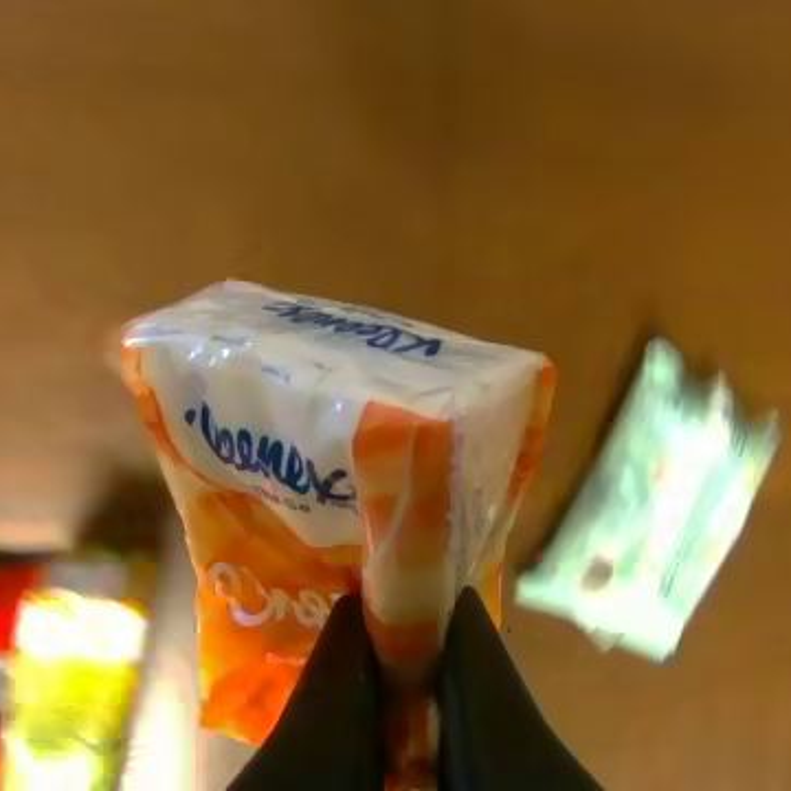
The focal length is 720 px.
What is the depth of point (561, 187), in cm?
34.0
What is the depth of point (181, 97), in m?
0.298
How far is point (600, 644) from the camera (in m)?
0.366
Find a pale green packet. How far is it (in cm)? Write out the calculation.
Pixel: (647, 504)
Opposite edges: (588, 633), (725, 378)
Apparent size = sqrt((725 - 588)**2 + (633 - 378)**2) = 289 px
True size ~ 14.9 cm
Distance from the camera = focal length * true size / apparent size = 720 * 14.9 / 289 = 37.1 cm
